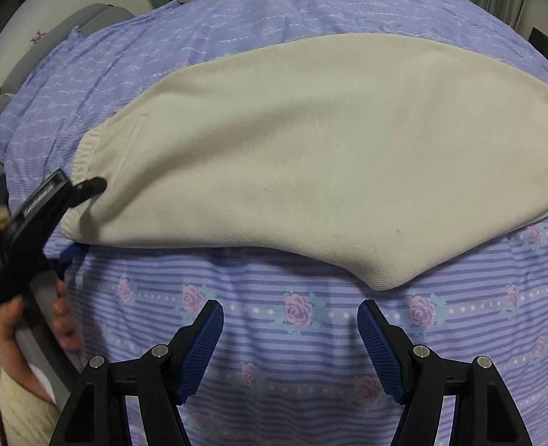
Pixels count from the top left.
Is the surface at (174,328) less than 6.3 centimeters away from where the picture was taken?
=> nope
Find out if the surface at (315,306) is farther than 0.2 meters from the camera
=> nope
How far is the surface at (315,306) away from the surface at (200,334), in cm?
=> 7.3 centimeters
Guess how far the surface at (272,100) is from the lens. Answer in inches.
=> 7.2 inches
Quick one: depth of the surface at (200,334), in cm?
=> 8.7 centimeters
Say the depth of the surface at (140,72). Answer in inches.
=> 12.8 inches
